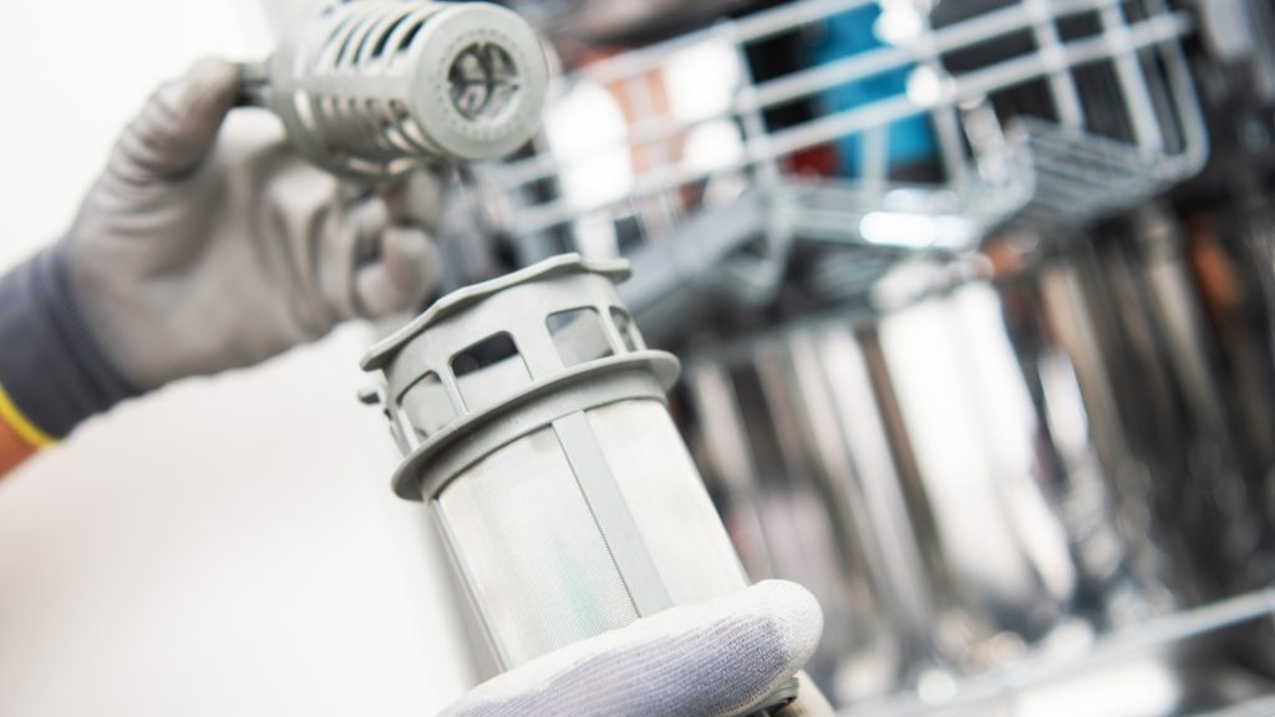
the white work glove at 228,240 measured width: 4.6in
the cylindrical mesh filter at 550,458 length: 4.5in
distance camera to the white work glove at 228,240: 24.1in
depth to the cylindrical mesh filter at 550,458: 16.3in
